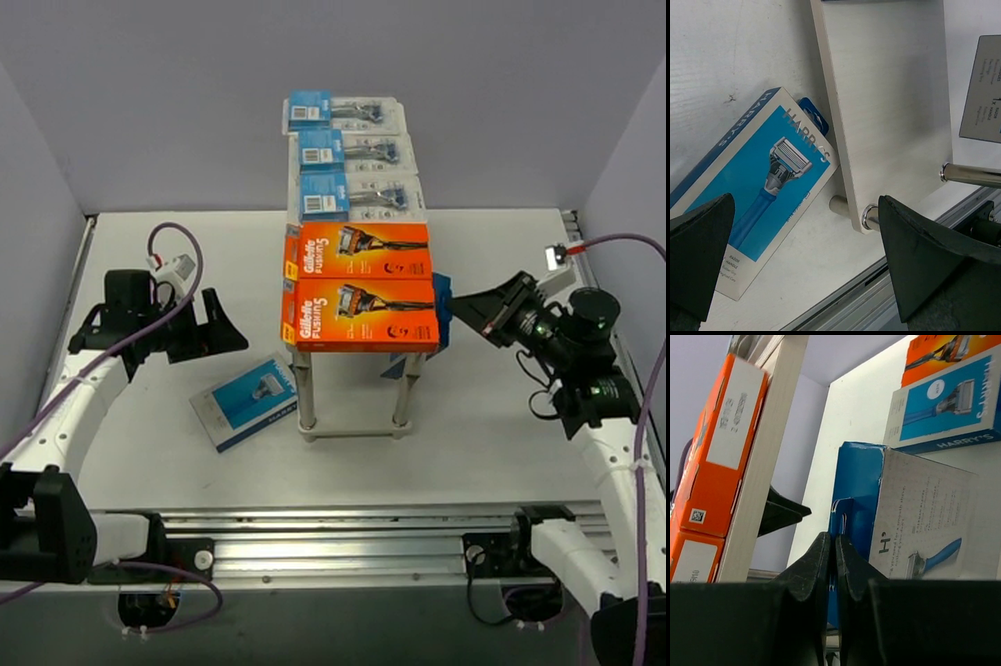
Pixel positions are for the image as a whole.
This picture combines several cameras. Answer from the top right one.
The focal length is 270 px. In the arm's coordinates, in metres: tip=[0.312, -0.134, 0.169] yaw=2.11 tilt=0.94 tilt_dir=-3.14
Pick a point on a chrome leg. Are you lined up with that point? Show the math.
Chrome leg: pixel (989, 176)
Where the gripper would land if lowered straight down: (735, 174)
Offset right in the picture ≈ 0.294 m
Offset up in the picture ≈ -0.014 m
Picture right, in the arm's axes = (cos(yaw), sin(yaw)) = (cos(2.11), sin(2.11)) = (-0.513, 0.858)
Picture up, in the arm's axes = (-sin(yaw), cos(yaw)) = (-0.858, -0.513)
Move = offset right · picture right + offset up · picture up = 0.294 · (-0.513, 0.858) + (-0.014) · (-0.858, -0.513) = (-0.139, 0.259) m
New position = tip + move = (0.312, -0.134) + (-0.139, 0.259) = (0.173, 0.125) m
Length of the move = √((-0.139)² + 0.259²) = 0.294 m
Lined up (within 0.02 m)? 0.294 ≥ 0.02, so no
